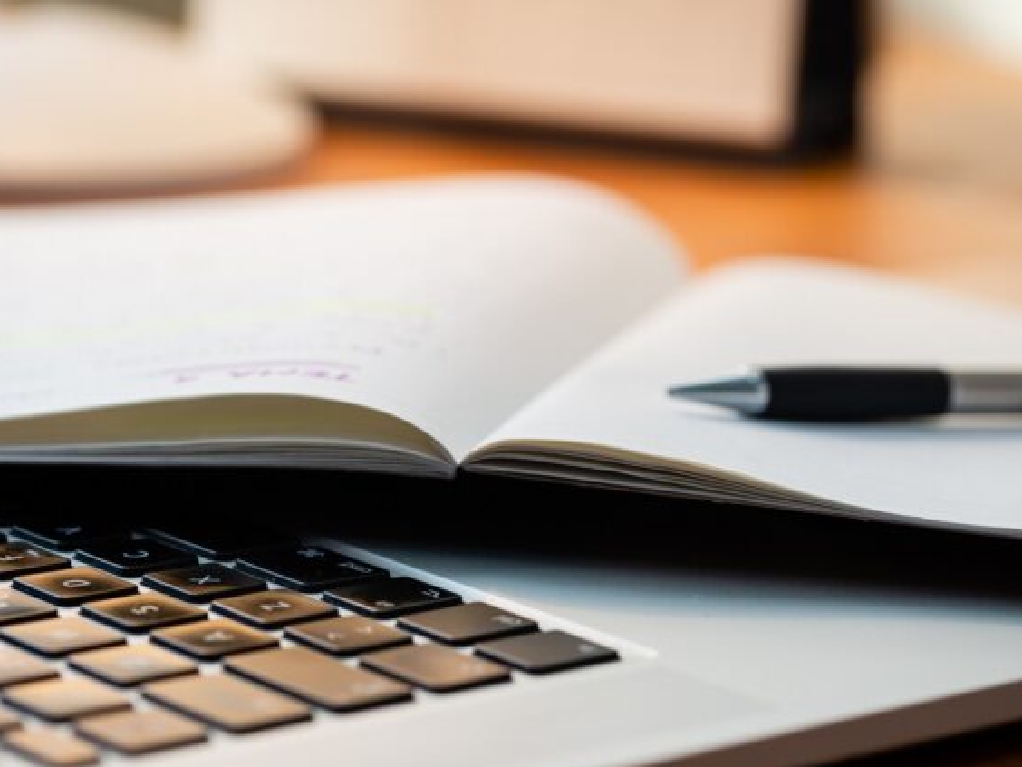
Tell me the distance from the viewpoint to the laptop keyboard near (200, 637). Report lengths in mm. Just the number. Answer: 463
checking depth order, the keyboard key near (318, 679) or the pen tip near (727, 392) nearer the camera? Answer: keyboard key
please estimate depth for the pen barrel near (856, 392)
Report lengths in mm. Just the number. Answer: 561
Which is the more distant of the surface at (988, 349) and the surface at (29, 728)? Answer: surface at (988, 349)
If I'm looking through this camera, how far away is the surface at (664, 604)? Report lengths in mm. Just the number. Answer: 494
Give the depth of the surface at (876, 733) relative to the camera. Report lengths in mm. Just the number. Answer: 458
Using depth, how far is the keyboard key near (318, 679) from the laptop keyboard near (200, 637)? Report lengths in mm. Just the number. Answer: 24
